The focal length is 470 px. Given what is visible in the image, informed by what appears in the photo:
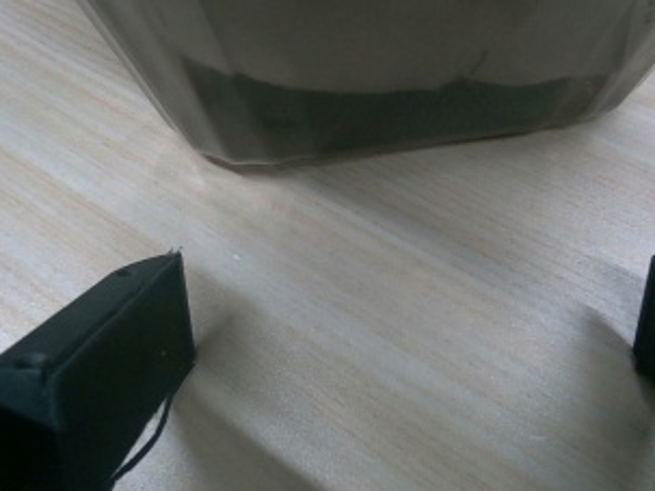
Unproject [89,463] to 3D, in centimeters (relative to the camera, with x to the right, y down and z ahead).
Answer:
(-3.1, 2.8, 6.4)

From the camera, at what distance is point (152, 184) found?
0.122 metres

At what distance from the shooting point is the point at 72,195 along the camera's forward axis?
0.123m

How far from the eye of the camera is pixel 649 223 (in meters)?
0.107

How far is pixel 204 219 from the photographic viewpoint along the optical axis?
11.7cm

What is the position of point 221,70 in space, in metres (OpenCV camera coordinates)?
(-0.019, -0.033, 0.089)

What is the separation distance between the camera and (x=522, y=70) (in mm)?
99

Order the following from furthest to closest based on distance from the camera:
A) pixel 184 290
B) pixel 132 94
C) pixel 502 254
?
pixel 132 94, pixel 502 254, pixel 184 290

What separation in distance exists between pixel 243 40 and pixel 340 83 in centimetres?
2.2

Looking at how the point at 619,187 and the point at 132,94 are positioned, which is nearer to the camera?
the point at 619,187

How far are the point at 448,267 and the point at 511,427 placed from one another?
3.7cm

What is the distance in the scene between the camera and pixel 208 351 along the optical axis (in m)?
0.105

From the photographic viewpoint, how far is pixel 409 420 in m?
0.095

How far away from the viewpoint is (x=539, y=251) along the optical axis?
0.355ft

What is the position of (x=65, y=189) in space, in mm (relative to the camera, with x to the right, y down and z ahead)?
(-65, -14, 124)

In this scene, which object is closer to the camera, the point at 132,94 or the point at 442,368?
the point at 442,368

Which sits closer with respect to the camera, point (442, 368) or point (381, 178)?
point (442, 368)

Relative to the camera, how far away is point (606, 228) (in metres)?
0.108

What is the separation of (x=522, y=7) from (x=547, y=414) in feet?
0.262

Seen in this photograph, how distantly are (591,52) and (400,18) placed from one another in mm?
46

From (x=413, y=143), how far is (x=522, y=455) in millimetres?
77

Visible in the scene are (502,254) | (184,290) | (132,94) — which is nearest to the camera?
(184,290)

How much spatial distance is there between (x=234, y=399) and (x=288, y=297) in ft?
0.080
